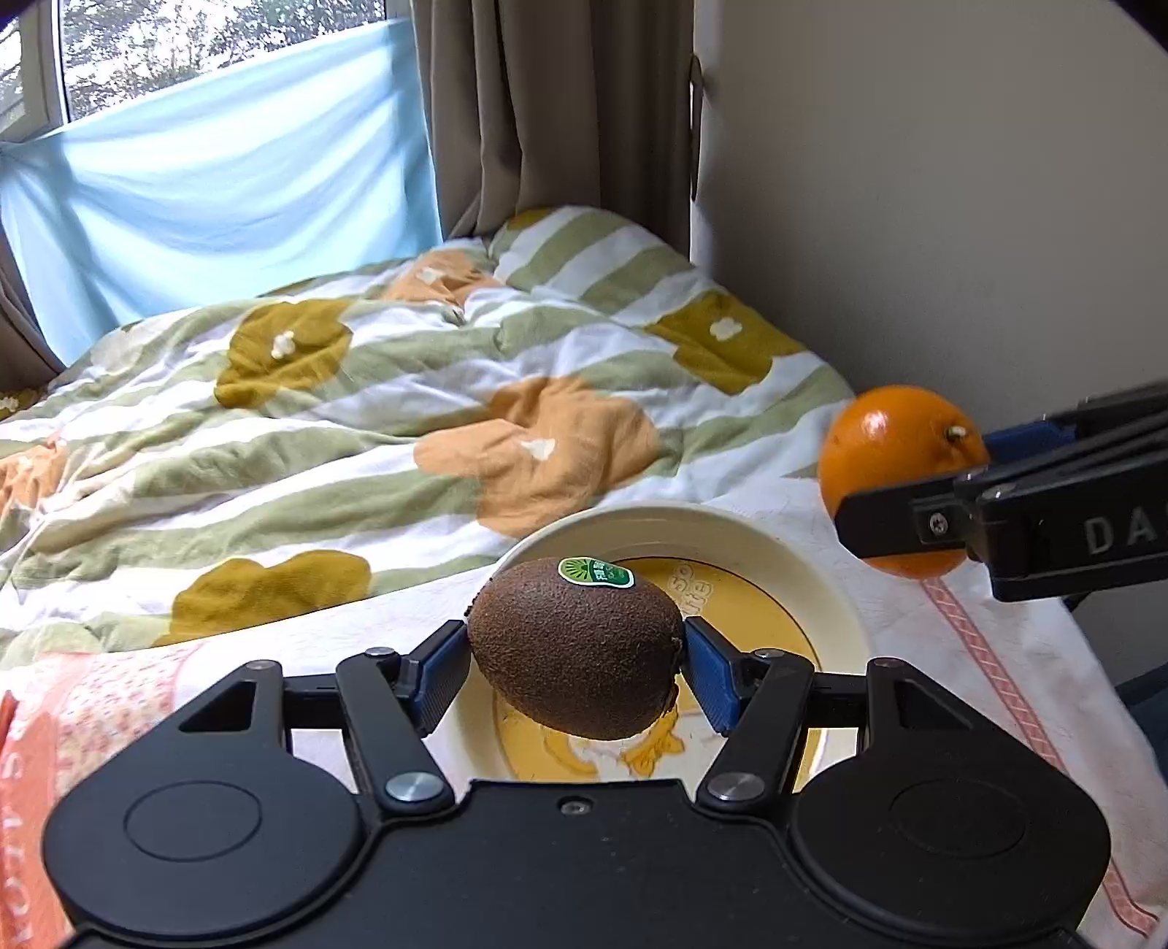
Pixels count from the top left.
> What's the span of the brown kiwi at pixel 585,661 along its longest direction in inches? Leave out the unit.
2.1
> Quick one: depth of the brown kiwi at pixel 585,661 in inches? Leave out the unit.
4.8
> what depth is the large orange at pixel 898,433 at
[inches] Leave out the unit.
5.1
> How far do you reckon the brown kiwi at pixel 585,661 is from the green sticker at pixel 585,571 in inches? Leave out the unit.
1.0
